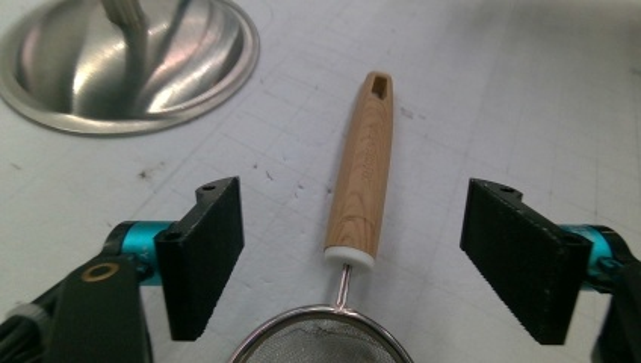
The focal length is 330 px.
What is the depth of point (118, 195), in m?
0.150
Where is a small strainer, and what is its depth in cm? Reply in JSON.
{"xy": [319, 333], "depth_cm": 9.8}
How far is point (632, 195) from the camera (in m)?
0.183
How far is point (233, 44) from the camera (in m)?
0.210
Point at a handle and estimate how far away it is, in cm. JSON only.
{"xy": [362, 183], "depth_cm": 14.4}
